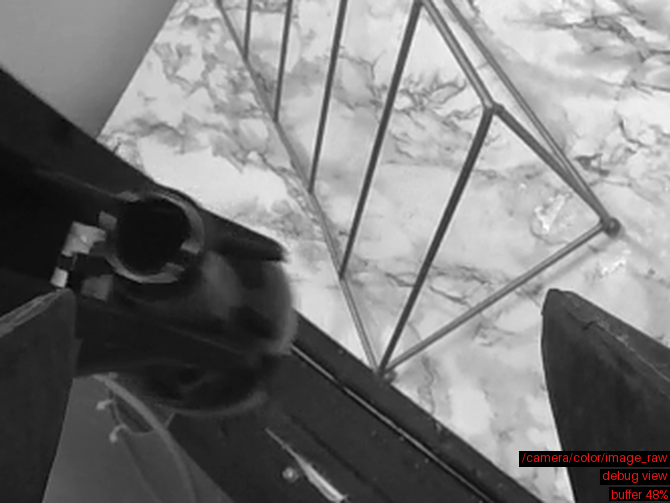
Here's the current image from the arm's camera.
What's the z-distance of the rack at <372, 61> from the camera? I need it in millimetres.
679

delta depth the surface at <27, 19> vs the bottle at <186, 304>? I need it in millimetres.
569

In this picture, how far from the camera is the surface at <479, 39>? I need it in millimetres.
621

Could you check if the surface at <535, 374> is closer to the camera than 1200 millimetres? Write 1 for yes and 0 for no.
1

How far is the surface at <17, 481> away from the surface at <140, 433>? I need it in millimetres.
620

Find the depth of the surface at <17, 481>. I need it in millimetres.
123

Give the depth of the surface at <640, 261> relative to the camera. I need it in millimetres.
510

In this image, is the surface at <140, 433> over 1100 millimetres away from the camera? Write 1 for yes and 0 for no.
0

